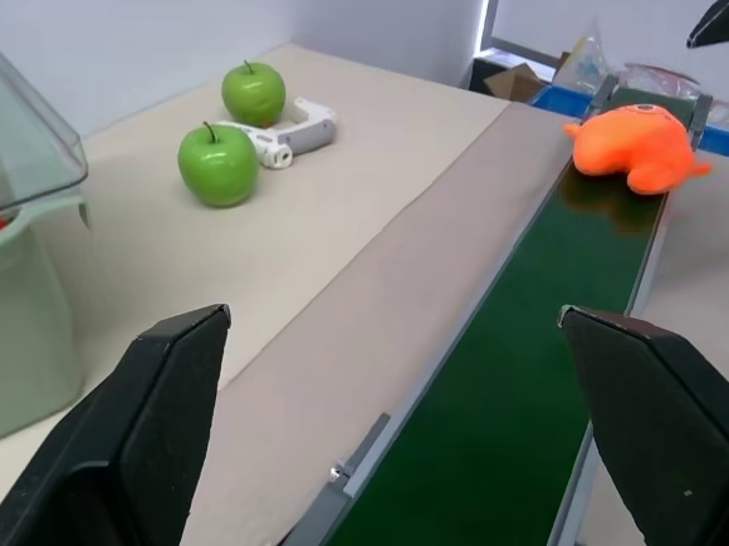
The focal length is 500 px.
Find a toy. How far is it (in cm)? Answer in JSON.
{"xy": [635, 144], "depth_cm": 38.8}
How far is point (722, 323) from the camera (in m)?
0.383
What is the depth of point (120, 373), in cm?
7.1
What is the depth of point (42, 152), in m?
0.261
